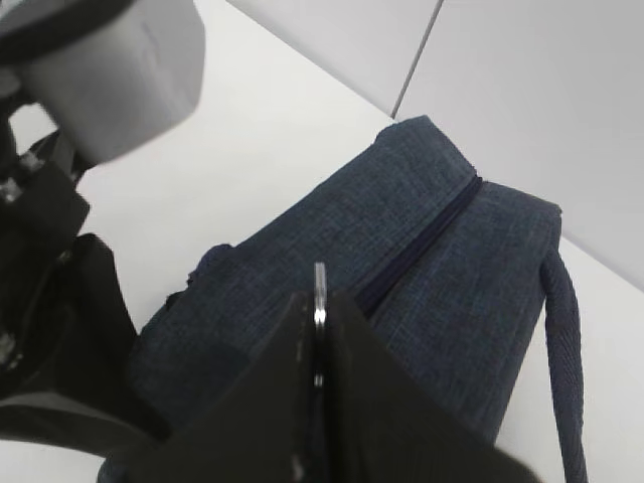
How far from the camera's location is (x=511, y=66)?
1.594ft

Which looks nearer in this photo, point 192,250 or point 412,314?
point 412,314

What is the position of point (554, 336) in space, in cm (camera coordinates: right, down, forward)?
(11.3, 5.6, 24.3)

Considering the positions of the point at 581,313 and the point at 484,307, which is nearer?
the point at 484,307

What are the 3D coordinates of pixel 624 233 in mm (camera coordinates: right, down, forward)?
(293, 11, 486)

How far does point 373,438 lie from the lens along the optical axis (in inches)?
2.53

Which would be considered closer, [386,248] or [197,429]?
[197,429]

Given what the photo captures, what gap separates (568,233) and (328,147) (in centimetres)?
27.2

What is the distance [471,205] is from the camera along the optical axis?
235mm

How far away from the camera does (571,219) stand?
0.516m

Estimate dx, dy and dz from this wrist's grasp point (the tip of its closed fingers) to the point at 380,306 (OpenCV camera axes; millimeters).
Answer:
(22, 6, 65)

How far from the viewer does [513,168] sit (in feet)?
1.747

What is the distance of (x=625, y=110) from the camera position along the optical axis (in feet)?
1.434

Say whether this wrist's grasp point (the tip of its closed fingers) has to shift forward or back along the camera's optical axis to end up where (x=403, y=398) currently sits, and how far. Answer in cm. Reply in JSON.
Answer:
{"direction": "back", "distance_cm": 4.6}

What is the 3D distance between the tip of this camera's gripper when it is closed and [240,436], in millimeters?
57

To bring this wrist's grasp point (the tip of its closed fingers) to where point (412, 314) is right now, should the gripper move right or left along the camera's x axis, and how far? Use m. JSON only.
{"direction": "right", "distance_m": 0.034}

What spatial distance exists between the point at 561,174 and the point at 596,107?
0.075 metres

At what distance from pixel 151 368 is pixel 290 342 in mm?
89

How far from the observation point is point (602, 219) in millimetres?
494

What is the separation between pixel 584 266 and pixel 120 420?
46.8cm

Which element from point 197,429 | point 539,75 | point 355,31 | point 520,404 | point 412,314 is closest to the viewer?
point 197,429

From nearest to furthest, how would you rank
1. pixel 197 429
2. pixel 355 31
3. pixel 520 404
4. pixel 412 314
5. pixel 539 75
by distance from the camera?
pixel 197 429
pixel 412 314
pixel 520 404
pixel 539 75
pixel 355 31

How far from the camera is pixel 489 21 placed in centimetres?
48.2

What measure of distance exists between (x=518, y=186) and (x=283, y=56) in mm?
352

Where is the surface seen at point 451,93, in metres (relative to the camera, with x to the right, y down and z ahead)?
(0.139, -0.142, 0.541)

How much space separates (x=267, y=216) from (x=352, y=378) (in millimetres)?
387

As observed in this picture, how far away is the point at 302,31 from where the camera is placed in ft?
2.147
